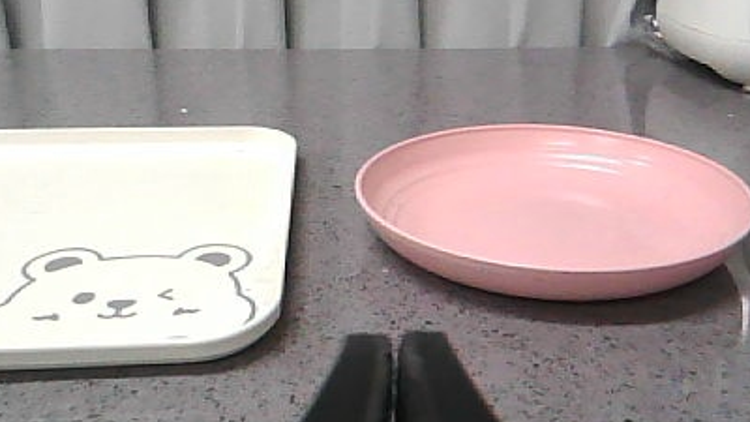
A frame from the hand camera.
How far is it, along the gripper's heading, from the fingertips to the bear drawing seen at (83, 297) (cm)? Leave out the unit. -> 25.9
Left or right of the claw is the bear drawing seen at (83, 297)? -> left
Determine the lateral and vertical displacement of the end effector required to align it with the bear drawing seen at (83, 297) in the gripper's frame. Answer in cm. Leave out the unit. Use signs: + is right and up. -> [-13.4, -12.7]
